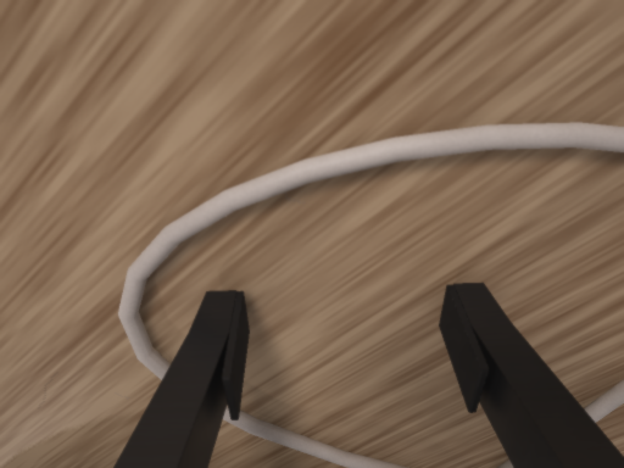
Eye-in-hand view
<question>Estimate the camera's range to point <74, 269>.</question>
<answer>Roughly 5.3 inches.</answer>
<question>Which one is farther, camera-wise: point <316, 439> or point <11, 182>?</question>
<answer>Point <316, 439>.</answer>
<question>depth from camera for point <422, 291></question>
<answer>Roughly 5.5 inches.</answer>
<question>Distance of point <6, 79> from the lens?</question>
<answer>Roughly 4.0 inches.</answer>
